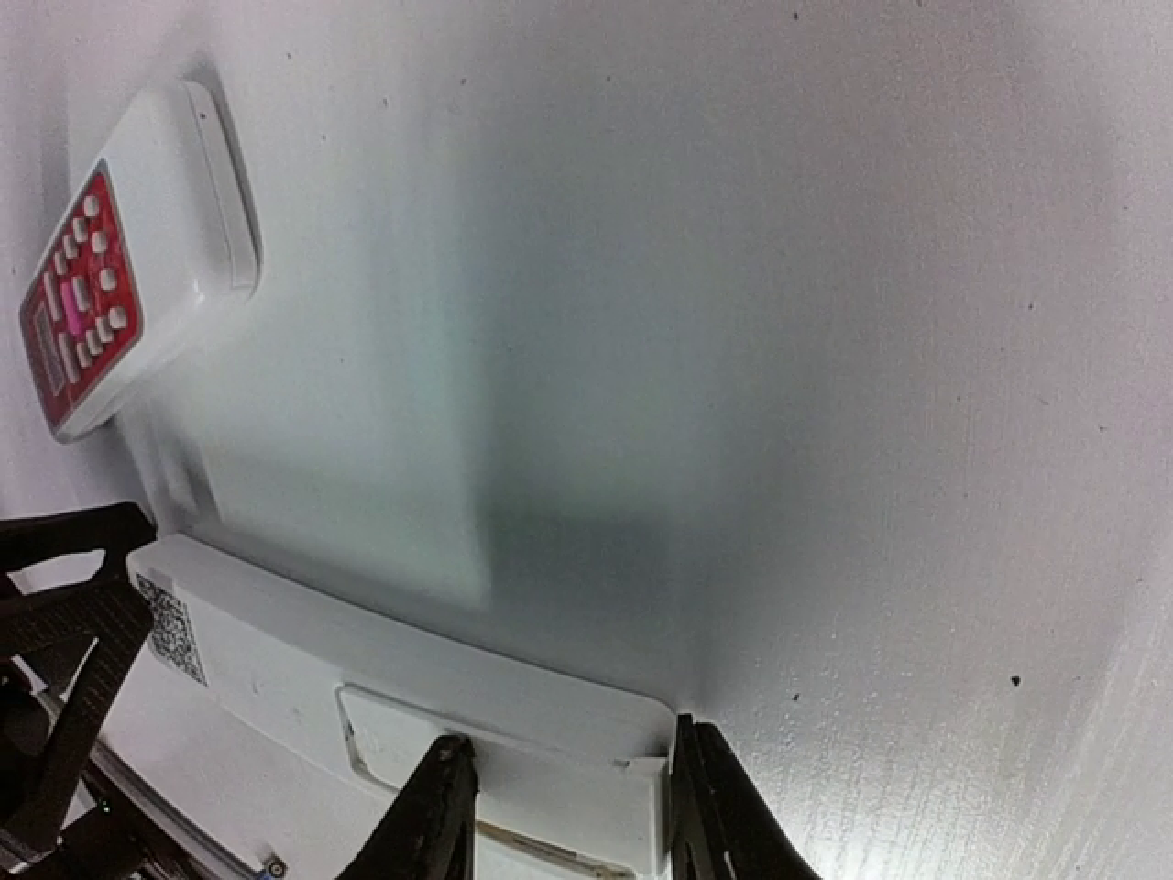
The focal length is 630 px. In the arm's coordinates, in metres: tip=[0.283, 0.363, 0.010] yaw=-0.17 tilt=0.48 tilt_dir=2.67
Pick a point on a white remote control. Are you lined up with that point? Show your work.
White remote control: pixel (149, 257)
Going straight down, the gripper lands at: (569, 762)
Gap right in the picture ≈ -0.092 m
Gap up in the picture ≈ 0.083 m
Picture right, in the arm's axes = (cos(yaw), sin(yaw)) = (cos(-0.17), sin(-0.17)) = (0.986, -0.169)
Picture up, in the arm's axes = (-sin(yaw), cos(yaw)) = (0.169, 0.986)
Move = gap right × picture right + gap up × picture up = -0.092 × (0.986, -0.169) + 0.083 × (0.169, 0.986) = (-0.077, 0.097) m
Goal = tip + move = (0.283, 0.363) + (-0.077, 0.097) = (0.206, 0.460) m
Distance to move = √((-0.077)² + 0.097²) = 0.124 m
Lined up (within 0.02 m)? 0.124 ≥ 0.02, so no
